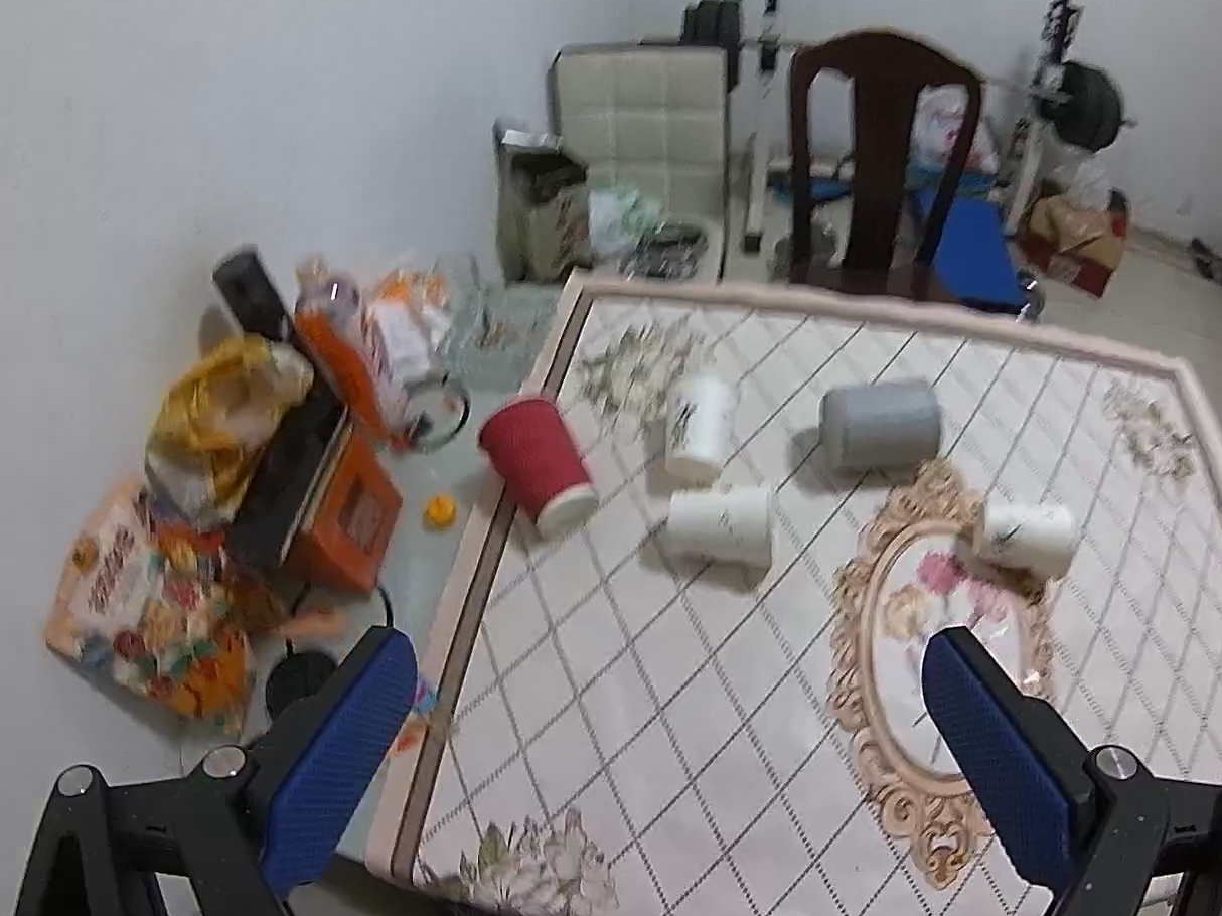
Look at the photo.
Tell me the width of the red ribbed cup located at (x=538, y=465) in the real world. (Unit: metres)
0.073
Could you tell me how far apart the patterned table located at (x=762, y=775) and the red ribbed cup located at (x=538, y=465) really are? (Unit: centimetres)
30.7
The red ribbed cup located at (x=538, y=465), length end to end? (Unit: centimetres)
11.9
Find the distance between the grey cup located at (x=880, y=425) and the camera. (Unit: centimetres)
51.7
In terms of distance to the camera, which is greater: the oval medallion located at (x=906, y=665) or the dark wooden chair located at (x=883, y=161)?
dark wooden chair
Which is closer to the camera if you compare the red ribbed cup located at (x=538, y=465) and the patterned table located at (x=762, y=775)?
patterned table
